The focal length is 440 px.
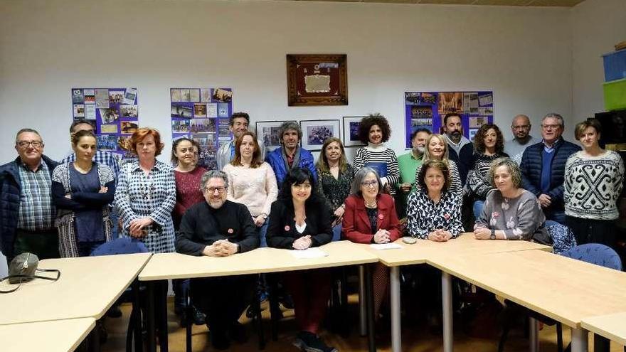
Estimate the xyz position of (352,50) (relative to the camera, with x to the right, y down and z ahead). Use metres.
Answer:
(0.44, -1.40, 4.87)

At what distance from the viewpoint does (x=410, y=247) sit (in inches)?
116

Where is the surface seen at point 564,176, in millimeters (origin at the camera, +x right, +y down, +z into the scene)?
(2139, 6, 3709)

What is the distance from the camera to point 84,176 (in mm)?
3260

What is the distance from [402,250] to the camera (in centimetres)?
287

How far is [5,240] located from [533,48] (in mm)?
5713

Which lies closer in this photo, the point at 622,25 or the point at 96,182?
the point at 96,182

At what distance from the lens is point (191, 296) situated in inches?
117

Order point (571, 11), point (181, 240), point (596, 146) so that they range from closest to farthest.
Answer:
point (181, 240) → point (596, 146) → point (571, 11)

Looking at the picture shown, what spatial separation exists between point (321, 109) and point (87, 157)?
243cm

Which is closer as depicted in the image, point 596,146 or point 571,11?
point 596,146

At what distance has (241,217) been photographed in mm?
3109

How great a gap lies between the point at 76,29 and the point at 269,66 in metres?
1.95

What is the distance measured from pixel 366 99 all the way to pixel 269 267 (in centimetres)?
290

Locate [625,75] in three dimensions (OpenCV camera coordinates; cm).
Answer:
(293, -95, 409)

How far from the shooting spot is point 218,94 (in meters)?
4.62

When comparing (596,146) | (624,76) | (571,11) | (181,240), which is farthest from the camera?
(571,11)

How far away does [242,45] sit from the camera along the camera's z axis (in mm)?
4656

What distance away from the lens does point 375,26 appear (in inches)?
194

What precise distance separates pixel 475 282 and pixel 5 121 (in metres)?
4.50

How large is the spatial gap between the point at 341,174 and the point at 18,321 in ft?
8.75

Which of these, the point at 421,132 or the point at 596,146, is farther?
the point at 421,132

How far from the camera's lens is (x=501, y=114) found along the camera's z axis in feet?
17.1
